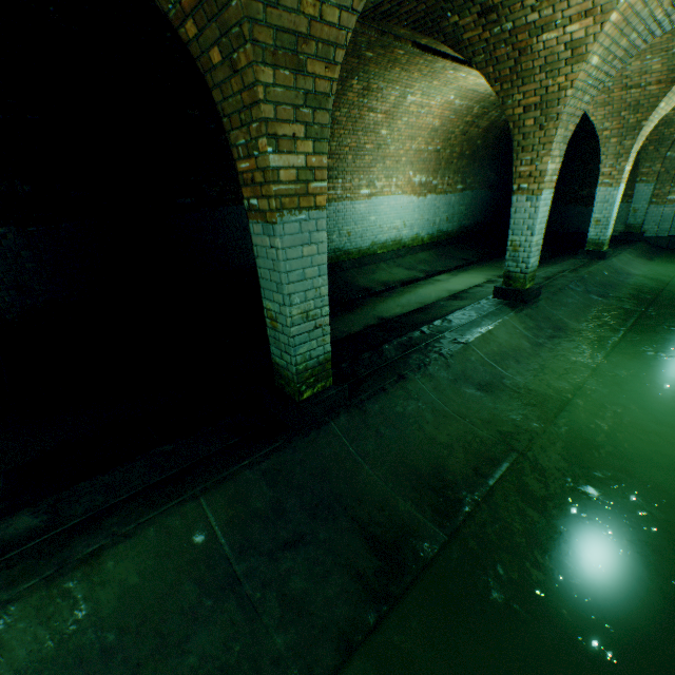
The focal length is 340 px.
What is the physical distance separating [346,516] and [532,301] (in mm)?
5435

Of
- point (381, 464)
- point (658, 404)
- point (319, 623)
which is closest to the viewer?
point (319, 623)

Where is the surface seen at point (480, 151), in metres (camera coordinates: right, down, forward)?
(5.22, -6.80, 12.33)

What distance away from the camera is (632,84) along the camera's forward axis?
23.8 feet

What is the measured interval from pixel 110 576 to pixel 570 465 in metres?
3.74

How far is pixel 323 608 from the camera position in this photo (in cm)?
206

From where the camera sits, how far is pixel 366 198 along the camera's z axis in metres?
9.63

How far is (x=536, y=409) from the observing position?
12.4ft

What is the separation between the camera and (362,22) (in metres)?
5.11

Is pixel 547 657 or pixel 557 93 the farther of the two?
pixel 557 93

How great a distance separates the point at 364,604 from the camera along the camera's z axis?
6.80 ft

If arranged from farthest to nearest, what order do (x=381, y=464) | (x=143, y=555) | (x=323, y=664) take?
(x=381, y=464)
(x=143, y=555)
(x=323, y=664)

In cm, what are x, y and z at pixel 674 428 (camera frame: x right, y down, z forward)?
(356, 96, 357)

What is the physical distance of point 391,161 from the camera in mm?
9758

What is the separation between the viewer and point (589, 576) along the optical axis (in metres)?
2.28

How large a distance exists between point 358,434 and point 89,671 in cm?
223

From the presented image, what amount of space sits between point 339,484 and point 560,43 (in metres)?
5.96

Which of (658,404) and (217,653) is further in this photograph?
(658,404)

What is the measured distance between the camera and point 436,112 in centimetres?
931

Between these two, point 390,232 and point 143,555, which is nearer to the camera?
point 143,555

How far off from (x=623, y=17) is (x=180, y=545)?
23.3 ft

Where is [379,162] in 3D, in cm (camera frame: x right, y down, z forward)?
(117, -489, 946)

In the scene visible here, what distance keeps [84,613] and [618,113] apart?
470 inches
